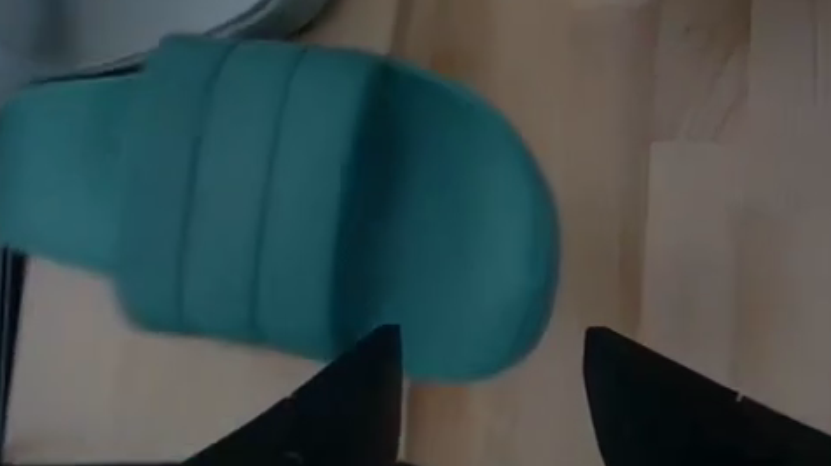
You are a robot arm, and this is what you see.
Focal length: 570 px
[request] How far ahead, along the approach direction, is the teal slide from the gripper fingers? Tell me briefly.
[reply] Approximately 0.064 m.
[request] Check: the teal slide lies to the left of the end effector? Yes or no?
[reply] Yes.
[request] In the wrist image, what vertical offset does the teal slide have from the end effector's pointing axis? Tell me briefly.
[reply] About 0.018 m up.
